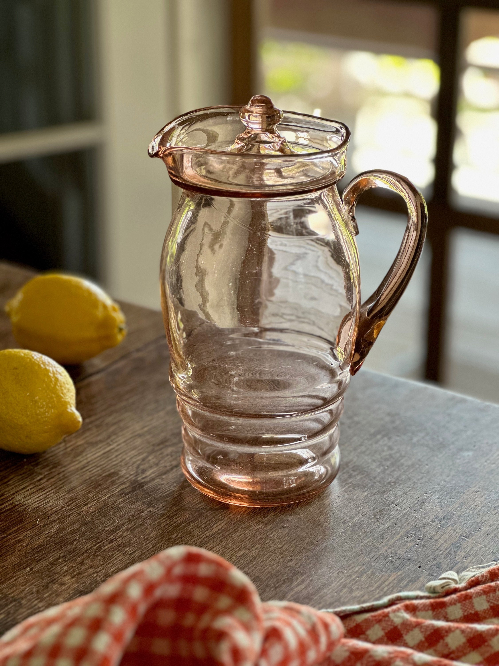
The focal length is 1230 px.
Is distance camera to the spot at (250, 464) smaller than 16 inches? Answer yes or no.
Answer:
No
Can you tell me whether the yellow lemon @ (65, 318) or the pink glass pitcher is closer to the camera? Reply in plain English.
Answer:
The closer one is the pink glass pitcher.
Q: distance between the pink glass pitcher @ (269, 295) and the yellow lemon @ (65, 318)? Reply in plain English.
Answer:
roughly 7.2 inches
How much distance separates the camera from the pitcher handle? Reply in plain English.
Answer:
The camera is 27.8 inches from the pitcher handle.
Estimate the true distance between the pitcher handle @ (400, 264) and the pitcher rim @ (245, 156). Reply in plain English.
Answer:
roughly 4.8 inches
Roughly how far is the spot at (207, 427) from the spot at (250, 464) in the actual scene? Reply in plain English.
Answer:
Roughly 1.3 inches.
Quick one: depth of the pitcher rim? Reply in plain English.
Answer:
I'd estimate 25.3 inches.
